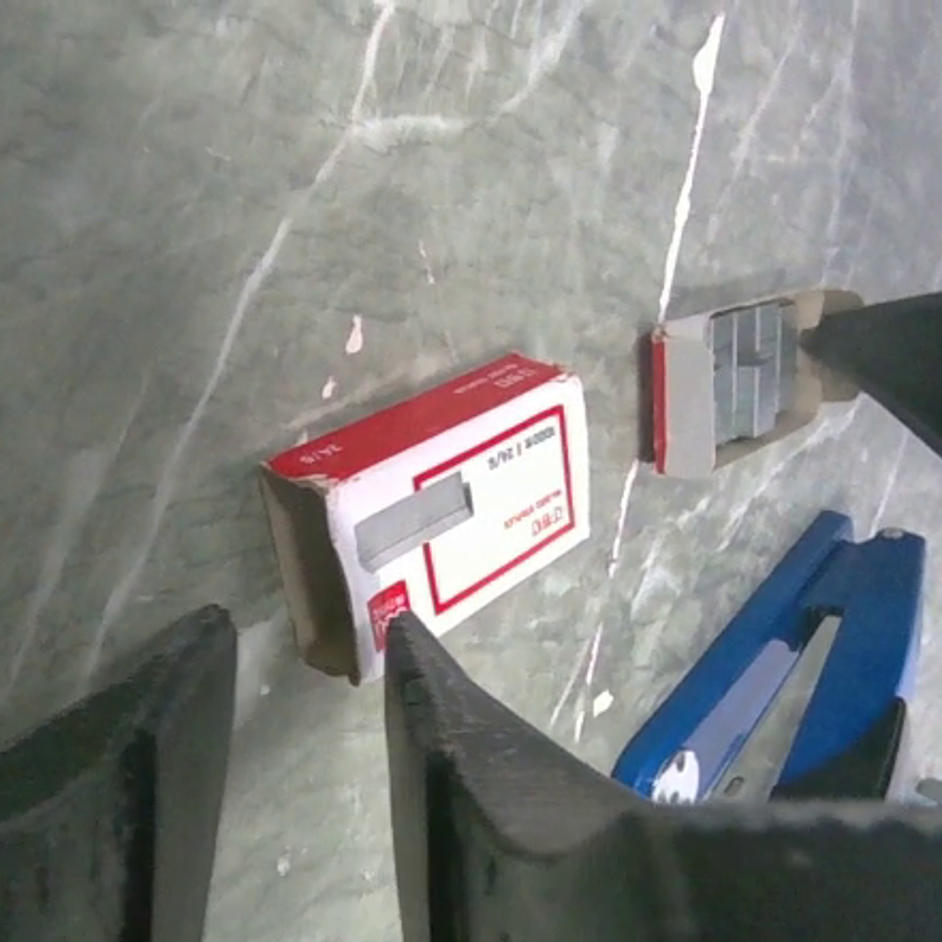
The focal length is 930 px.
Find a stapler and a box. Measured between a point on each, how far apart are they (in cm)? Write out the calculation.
Stapler: at (821, 629), depth ≈ 28.6 cm
Box: at (424, 503), depth ≈ 15.9 cm
Gap in the image plane ≈ 14.0 cm
Depth gap = 28.6 - 15.9 = 12.7 cm
Total distance = √(gap in the image plane² + depth gap²) = √(14.0² + 12.7²) = 18.9 cm
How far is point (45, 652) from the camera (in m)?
0.13
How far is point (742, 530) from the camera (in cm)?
28.2
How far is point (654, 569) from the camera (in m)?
0.25
